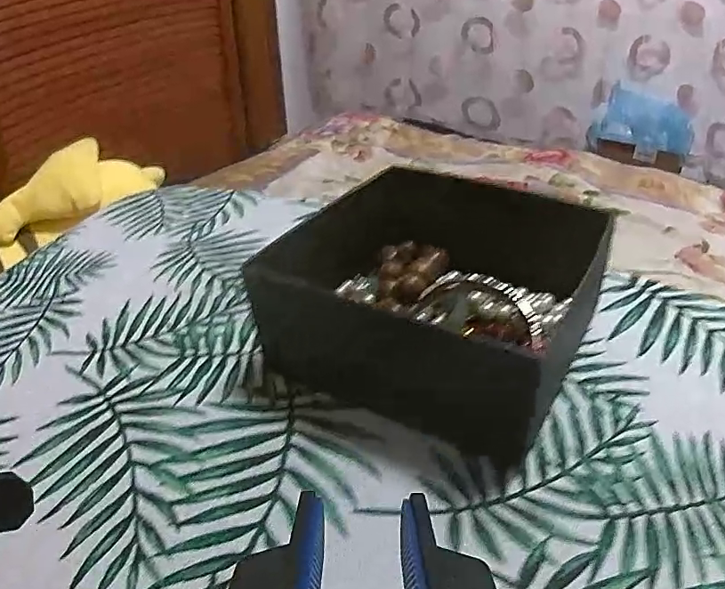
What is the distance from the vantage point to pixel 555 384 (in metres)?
0.20

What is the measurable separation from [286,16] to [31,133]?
166.3cm

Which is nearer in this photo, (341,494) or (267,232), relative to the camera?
(341,494)

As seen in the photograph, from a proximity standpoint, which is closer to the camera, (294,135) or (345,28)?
(294,135)

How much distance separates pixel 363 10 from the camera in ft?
6.75

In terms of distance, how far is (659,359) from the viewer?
24.1cm

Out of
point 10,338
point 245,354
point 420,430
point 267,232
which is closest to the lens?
point 420,430

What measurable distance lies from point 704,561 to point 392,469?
125 mm

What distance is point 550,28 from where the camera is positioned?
5.848ft

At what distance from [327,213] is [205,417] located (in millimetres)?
112

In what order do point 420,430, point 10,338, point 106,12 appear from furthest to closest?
point 106,12
point 10,338
point 420,430

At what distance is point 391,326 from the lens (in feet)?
0.63

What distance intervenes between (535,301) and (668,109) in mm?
1890

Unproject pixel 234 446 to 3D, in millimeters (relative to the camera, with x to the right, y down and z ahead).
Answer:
(-53, 61, 215)

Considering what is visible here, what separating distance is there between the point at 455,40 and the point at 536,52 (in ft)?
1.05

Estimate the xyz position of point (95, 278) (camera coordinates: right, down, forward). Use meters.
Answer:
(-0.184, -0.016, 0.350)

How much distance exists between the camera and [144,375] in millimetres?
259

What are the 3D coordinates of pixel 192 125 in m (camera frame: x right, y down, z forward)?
(-0.410, -0.425, 1.258)

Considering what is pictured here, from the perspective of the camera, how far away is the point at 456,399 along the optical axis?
0.632 ft

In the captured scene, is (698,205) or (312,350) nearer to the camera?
(312,350)

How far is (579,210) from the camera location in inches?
10.11

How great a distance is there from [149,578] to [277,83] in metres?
2.46

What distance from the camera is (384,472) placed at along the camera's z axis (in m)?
0.20
